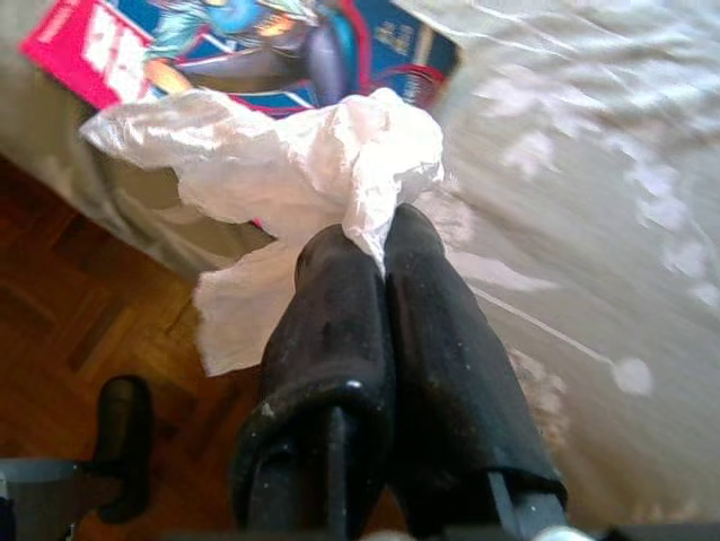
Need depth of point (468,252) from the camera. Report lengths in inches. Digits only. 10.2
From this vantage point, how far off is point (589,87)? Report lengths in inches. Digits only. 10.4
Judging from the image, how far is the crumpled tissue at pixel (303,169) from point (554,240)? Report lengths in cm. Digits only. 20.5
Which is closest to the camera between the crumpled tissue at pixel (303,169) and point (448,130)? crumpled tissue at pixel (303,169)
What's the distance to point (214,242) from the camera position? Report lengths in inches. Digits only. 10.8
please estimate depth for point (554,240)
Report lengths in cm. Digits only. 26.1
